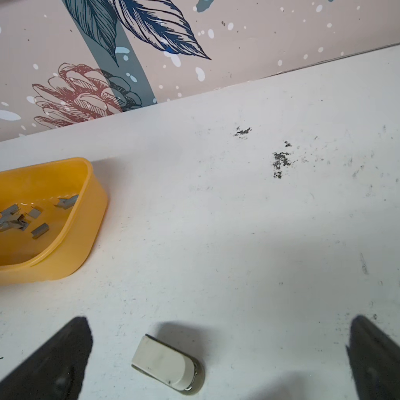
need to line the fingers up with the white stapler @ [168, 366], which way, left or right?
Left
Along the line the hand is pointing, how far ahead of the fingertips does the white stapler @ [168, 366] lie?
2.7 in
